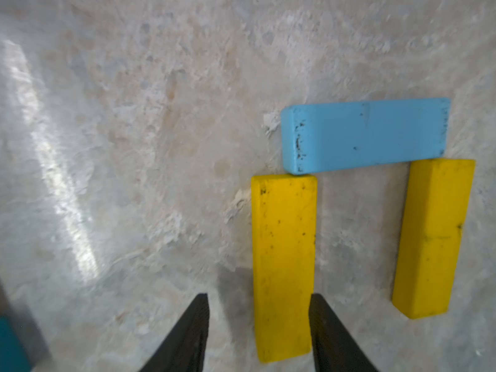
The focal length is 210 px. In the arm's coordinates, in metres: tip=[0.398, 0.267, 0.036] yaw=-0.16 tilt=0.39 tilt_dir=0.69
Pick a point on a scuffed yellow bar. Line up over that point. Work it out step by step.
Scuffed yellow bar: at (283, 251)
Where the gripper would land: (260, 296)
Gap right in the picture ≈ 0.011 m
Gap up in the picture ≈ 0.021 m
Picture right, in the arm's axes = (cos(yaw), sin(yaw)) = (cos(-0.16), sin(-0.16)) = (0.987, -0.159)
Picture up, in the arm's axes = (-sin(yaw), cos(yaw)) = (0.159, 0.987)
Move = gap right * picture right + gap up * picture up = 0.011 * (0.987, -0.159) + 0.021 * (0.159, 0.987) = (0.014, 0.019) m
Target = tip + move = (0.398, 0.267) + (0.014, 0.019) = (0.412, 0.286) m
Length of the move = sqrt(0.014^2 + 0.019^2) = 0.024 m
Lined up before the move (within 0.02 m)? 0.024 >= 0.02, so no
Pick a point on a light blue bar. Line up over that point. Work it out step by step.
Light blue bar: at (366, 135)
Where the gripper would land: (260, 296)
Gap right in the picture ≈ 0.052 m
Gap up in the picture ≈ 0.072 m
Picture right, in the arm's axes = (cos(yaw), sin(yaw)) = (cos(-0.16), sin(-0.16)) = (0.987, -0.159)
Picture up, in the arm's axes = (-sin(yaw), cos(yaw)) = (0.159, 0.987)
Move = gap right * picture right + gap up * picture up = 0.052 * (0.987, -0.159) + 0.072 * (0.159, 0.987) = (0.063, 0.063) m
Target = tip + move = (0.398, 0.267) + (0.063, 0.063) = (0.461, 0.330) m
Length of the move = sqrt(0.063^2 + 0.063^2) = 0.089 m
Lined up before the move (within 0.02 m)? 0.089 >= 0.02, so no
